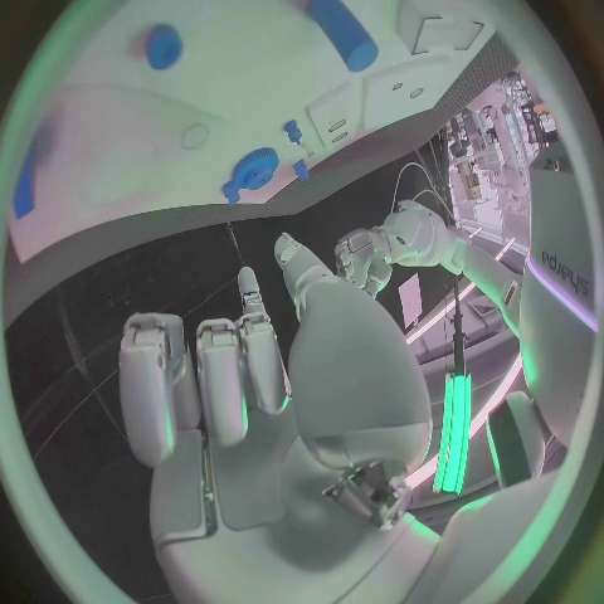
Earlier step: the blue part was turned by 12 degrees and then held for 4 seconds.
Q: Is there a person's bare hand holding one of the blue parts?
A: No, no bare human hand is holding any of the blue parts.
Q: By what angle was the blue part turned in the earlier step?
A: It was turned by 12 degrees.
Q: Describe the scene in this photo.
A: A pale robot hand with jointed fingers fills the foreground, with a second robot hand and arm behind it. A white work surface holds several blue parts and some white pieces. Bright green and pinkish light strips glow on the right, near a white body marked with the word sharpa.
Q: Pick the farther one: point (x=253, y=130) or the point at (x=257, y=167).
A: The point at (x=257, y=167)
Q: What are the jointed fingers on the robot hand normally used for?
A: They are normally used for gripping and handling objects.
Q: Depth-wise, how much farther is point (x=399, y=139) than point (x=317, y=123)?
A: Approx. 0.147 m
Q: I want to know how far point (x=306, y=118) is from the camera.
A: Approx. 0.145 m
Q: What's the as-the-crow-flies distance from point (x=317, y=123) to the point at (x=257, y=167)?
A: Approx. 0.081 m
